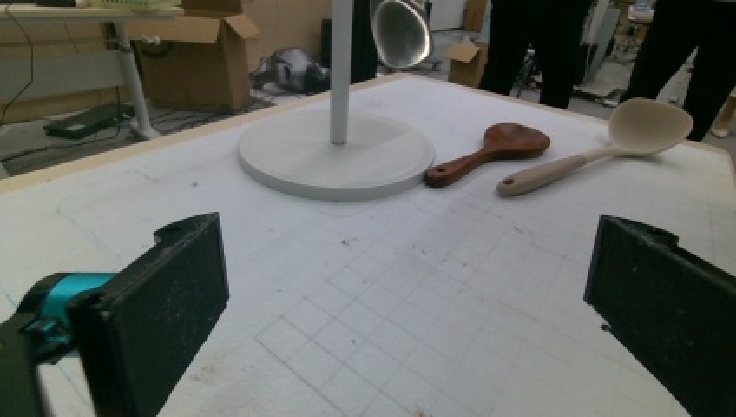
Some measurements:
What distance is the point at (271, 174) from the camera at?
A. 6 inches
B. 13 inches
Answer:
B
Tell me how far it is between the dark wooden spoon at (490, 152) and the pale spoon at (646, 127).
A. 9 inches
B. 13 inches
Answer:
A
Can you tell how far the dark wooden spoon at (490, 152) is from the camera?
A. 29 inches
B. 16 inches
C. 9 inches
Answer:
B
What's the 3D distance the point at (512, 348) to the point at (111, 103)?
A. 99 inches
B. 55 inches
Answer:
A
For this image, determine the depth of the pale spoon at (646, 127).
A. 19 inches
B. 34 inches
Answer:
A
